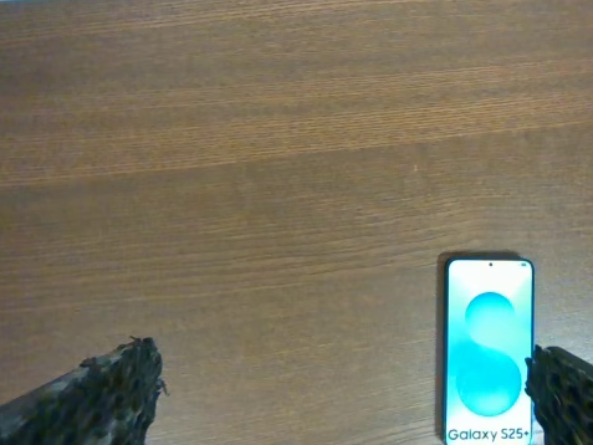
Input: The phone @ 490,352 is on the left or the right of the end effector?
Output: It's right for the phone @ 490,352.
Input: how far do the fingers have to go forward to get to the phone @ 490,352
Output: Around 18.5 cm to go.
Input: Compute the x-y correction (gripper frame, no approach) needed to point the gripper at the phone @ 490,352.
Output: Move the gripper 11.7 cm right and 17.5 cm down.
